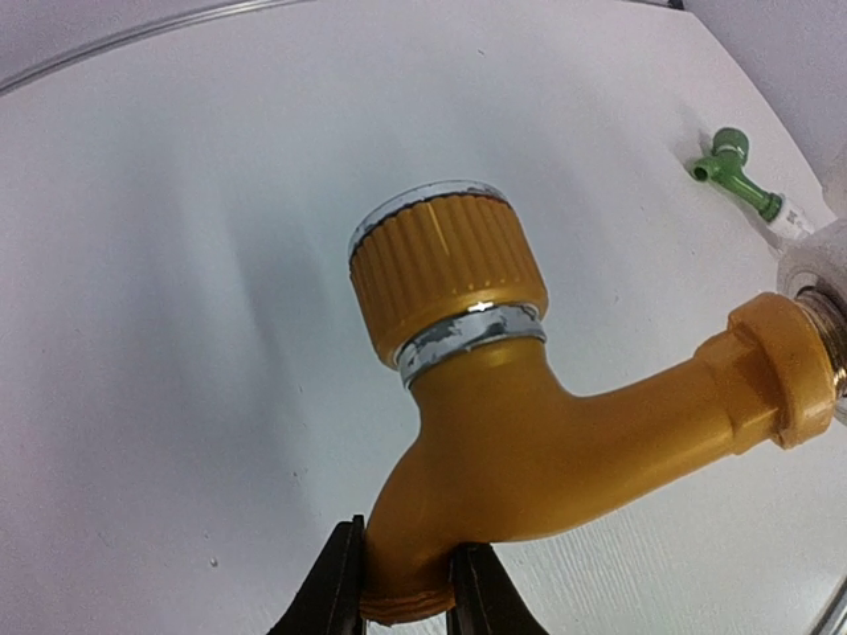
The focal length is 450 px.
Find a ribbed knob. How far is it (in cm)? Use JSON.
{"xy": [440, 252], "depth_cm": 7.8}
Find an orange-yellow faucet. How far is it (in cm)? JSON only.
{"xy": [516, 459], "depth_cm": 7.0}
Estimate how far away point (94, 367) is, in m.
0.195
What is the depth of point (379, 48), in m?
0.308
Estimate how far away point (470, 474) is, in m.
0.073
